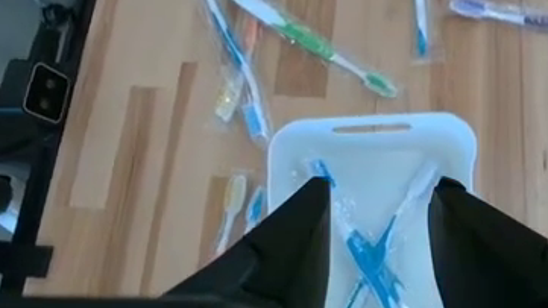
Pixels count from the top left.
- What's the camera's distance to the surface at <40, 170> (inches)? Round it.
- approx. 18 in
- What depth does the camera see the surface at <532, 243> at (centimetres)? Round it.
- approx. 7 cm
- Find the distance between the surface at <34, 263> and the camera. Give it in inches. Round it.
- approx. 17 in
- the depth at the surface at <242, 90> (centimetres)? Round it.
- approx. 43 cm
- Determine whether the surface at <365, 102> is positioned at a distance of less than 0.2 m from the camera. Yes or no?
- no
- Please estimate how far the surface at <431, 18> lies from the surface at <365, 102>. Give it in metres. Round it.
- approx. 0.10 m
